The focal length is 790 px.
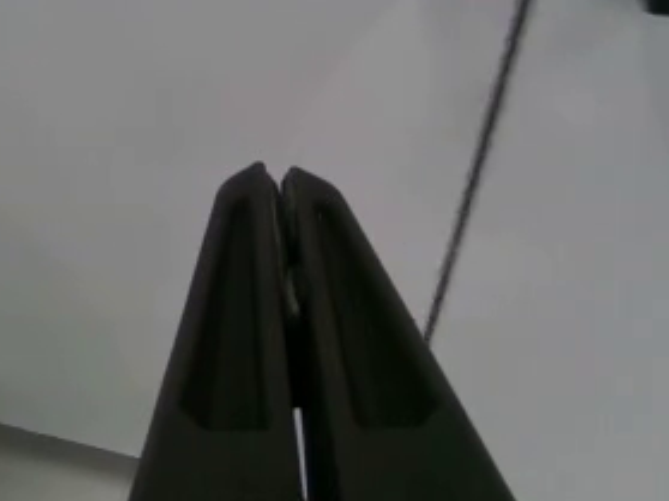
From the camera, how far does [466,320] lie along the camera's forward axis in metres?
0.426

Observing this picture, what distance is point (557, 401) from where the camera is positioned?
46.6 centimetres

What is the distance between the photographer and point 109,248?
44.0cm

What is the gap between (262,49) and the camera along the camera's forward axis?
322mm

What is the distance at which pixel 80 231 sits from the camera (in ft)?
1.424

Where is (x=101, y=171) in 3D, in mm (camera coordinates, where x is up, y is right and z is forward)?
(41, -122, 394)

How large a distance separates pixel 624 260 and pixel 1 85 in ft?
1.003

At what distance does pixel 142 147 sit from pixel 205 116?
43 mm

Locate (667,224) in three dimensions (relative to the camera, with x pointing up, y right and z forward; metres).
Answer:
(0.012, 0.140, 0.356)

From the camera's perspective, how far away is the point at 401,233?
1.272 feet

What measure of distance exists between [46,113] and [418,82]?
18.4 centimetres

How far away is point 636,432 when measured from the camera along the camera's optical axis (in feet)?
1.559

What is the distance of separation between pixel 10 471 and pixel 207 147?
50.3 centimetres

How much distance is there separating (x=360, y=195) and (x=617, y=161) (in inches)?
4.33

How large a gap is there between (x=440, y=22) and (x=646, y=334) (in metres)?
0.202

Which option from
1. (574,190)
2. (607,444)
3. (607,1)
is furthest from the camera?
(607,444)

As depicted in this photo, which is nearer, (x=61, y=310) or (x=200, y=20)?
(x=200, y=20)

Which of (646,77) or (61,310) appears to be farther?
(61,310)

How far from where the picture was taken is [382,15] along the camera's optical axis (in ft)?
0.991

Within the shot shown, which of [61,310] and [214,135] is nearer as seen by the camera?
[214,135]

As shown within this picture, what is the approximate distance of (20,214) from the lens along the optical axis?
434 millimetres

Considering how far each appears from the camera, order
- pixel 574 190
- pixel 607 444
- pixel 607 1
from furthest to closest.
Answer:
pixel 607 444 → pixel 574 190 → pixel 607 1

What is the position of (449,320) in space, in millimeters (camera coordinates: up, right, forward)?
(-37, 58, 429)
